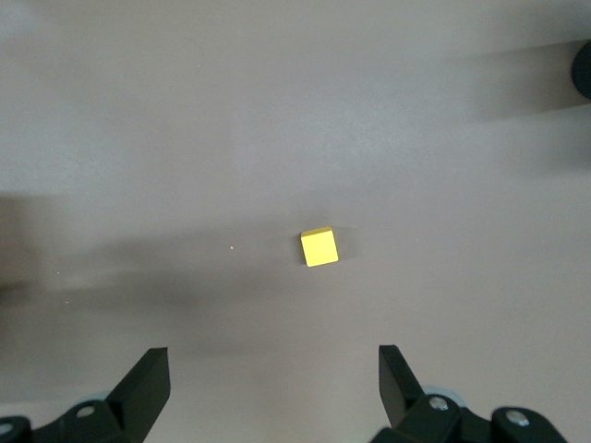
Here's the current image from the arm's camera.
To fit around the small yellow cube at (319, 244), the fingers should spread 2 inches.
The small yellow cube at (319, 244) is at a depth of 22 inches.
